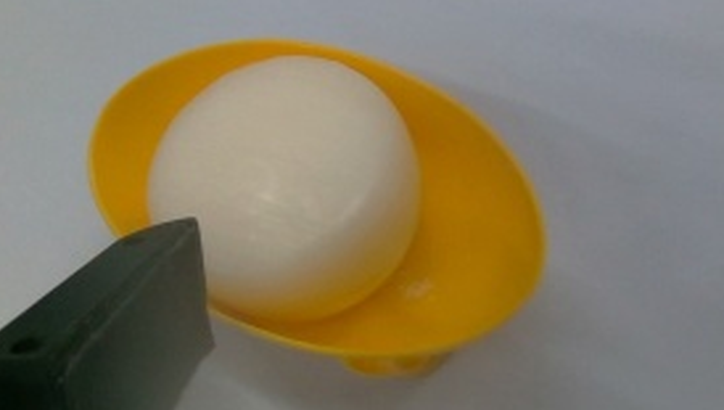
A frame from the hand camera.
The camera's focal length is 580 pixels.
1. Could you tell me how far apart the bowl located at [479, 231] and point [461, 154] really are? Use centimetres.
2.2 cm
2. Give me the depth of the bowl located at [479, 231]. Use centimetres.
15.6 cm
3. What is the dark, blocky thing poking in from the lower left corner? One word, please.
Gripper
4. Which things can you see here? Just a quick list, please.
White rounded object, yellow dish, dark gripper finger, pale surface
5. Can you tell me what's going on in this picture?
A smooth, rounded white object sits in a shallow yellow oval dish on a pale surface, with a dark gripper finger reaching in from the lower left.
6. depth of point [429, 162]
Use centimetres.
16.5 cm
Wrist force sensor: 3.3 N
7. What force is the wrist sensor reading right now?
3.3 N
